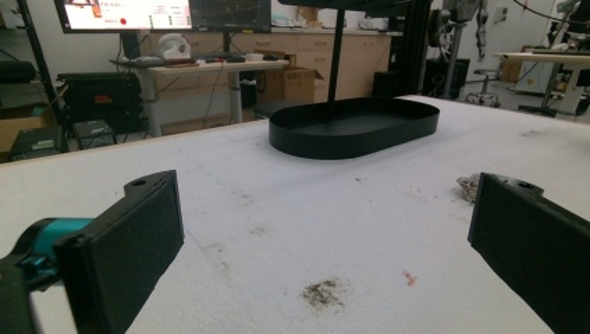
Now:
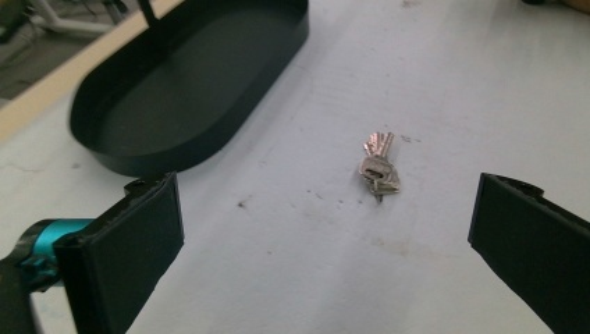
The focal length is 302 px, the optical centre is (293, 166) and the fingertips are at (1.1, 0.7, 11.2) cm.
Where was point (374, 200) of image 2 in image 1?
[466, 202]
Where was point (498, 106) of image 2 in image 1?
out of view
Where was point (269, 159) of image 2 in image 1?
[385, 168]
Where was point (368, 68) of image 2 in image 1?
[480, 152]
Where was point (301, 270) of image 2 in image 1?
[392, 213]
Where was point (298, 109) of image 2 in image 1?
[415, 156]
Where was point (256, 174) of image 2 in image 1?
[373, 171]
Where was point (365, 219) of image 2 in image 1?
[455, 208]
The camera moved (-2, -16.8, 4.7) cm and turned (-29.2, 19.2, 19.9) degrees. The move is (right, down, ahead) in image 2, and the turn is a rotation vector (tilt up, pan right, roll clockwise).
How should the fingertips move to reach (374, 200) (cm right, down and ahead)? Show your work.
In image 1: (466, 202)
Lens distortion: small
Without the rotation = (466, 202) rotated by (29.2, -19.2, -19.9) degrees = (336, 3)
Shift in y = 3 - 200 = -197 px
Pixels from centre = 3 - 166 = -163 px
Depth = (focal length * move down - pixels from centre * move ahead) / shift = (302 * (-16.8) - (-163) * 4.7) / (-197) = (-5073.6 - (-766.1)) / (-197) = -4307.5 / (-197) = 21.9 cm
Right of the camera = (x - centre x) * depth / focal length = (374 - 293) * 21.9 / 302 = 5.9 cm
Down from the camera = (y - centre y) * depth / focal length = (200 - 166) * 21.9 / 302 = 2.5 cm
From the fingertips = (right, down, depth) - fingertips = (5.9, 2.5, 21.9) - (1.1, 0.7, 11.2) = (4.8, 1.8, 10.7) cm
Between the fingers? no
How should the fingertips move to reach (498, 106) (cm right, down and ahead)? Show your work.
In image 1: out of view, so can't triangulate
Estimated depth ≈ 27.1 cm
Right of the camera ≈ 18.6 cm
Down from the camera ≈ -5.4 cm
From the fingertips = (right, down, depth) - fingertips = (18.6, -5.4, 27.1) - (1.1, 0.7, 11.2) = (17.5, -6.1, 15.9) cm
Between the fingers? no
